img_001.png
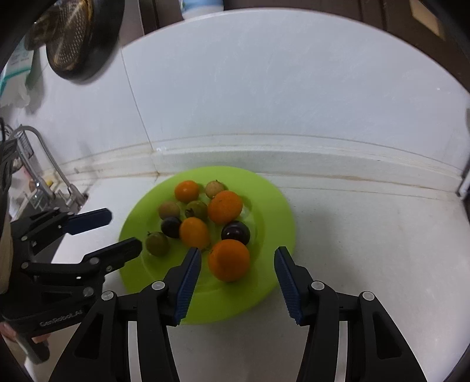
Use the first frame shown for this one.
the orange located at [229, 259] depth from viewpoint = 0.146 m
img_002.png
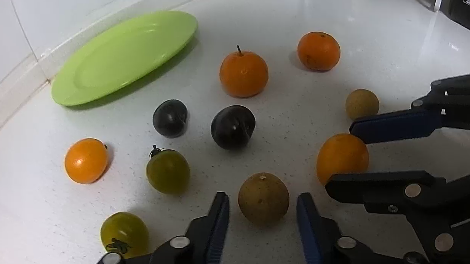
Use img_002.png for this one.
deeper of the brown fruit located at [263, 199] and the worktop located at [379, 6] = the worktop
